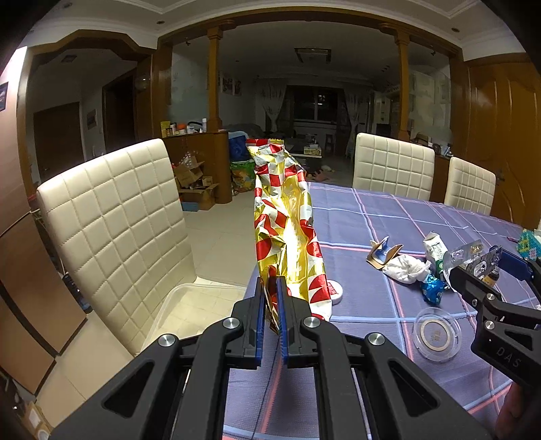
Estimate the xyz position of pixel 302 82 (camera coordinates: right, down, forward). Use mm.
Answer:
(853, -3943, 4491)

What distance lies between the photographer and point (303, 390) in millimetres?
160

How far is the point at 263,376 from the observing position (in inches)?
6.93

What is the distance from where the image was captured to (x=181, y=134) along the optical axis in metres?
2.161

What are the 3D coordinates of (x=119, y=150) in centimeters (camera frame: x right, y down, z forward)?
(-37.5, -19.5, 38.7)

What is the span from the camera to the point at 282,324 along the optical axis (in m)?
0.081

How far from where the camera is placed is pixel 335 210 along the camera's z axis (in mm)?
526

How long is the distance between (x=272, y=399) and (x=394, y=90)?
460.0cm

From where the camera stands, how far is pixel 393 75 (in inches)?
106.83

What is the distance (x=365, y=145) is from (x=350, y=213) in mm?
417

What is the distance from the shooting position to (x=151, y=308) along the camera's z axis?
1.645 ft

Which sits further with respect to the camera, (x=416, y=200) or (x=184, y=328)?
(x=416, y=200)

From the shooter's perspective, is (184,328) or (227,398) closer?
(227,398)

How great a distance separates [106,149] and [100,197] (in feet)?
10.870

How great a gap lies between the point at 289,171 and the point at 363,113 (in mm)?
5939

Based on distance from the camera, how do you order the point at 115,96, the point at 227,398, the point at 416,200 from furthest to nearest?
1. the point at 115,96
2. the point at 416,200
3. the point at 227,398

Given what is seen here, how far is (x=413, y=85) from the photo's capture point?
1.636 meters

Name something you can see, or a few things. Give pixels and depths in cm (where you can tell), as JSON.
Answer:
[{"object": "crumpled tissue", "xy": [406, 269], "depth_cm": 28.3}, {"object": "clear plastic bin", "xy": [203, 298]}, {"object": "blue foil wrapper", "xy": [433, 291], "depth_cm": 23.4}, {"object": "torn cardboard scrap", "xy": [382, 254], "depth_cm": 34.2}, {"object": "white chair", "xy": [112, 220], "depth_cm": 37.1}]
